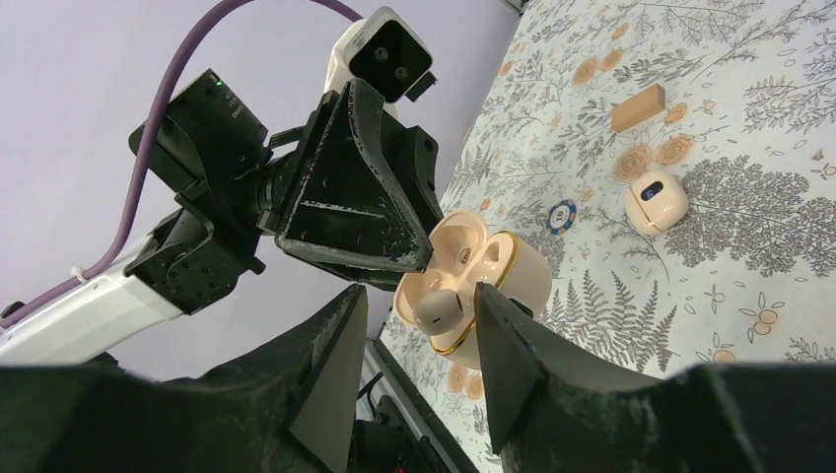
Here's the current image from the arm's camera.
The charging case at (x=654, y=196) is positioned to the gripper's right.
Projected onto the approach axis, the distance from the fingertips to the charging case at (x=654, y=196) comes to 164 millimeters.
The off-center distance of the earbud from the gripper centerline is 6 millimeters to the right.
